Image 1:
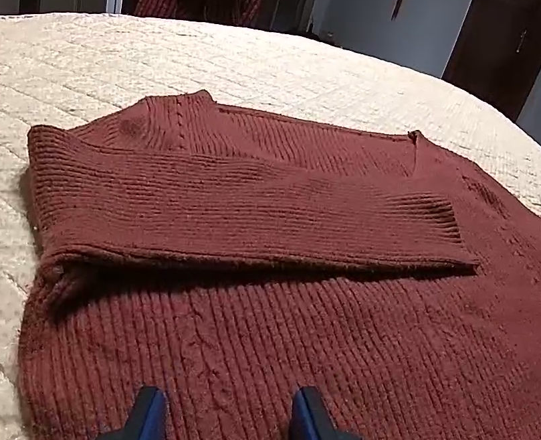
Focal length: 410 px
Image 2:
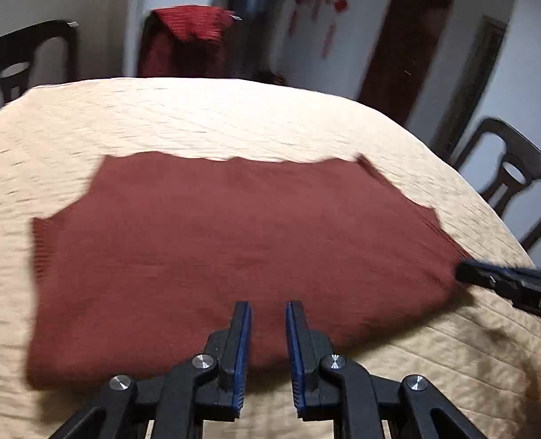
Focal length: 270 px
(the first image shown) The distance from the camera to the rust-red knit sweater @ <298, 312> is 0.156 m.
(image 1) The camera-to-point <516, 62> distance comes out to 2.367 m.
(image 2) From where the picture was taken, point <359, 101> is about 2.205 m away.
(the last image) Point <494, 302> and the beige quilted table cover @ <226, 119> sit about 0.407 m from each other.
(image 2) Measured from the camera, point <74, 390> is 0.089 m away.
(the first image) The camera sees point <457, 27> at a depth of 2.007 m.
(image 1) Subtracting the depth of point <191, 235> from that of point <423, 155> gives 0.147 m.
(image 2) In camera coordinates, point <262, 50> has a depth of 2.955 m.
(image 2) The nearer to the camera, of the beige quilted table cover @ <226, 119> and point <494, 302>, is point <494, 302>.
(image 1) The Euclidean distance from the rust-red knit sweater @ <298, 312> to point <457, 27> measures 2.431 m.
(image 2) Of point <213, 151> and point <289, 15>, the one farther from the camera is point <289, 15>.
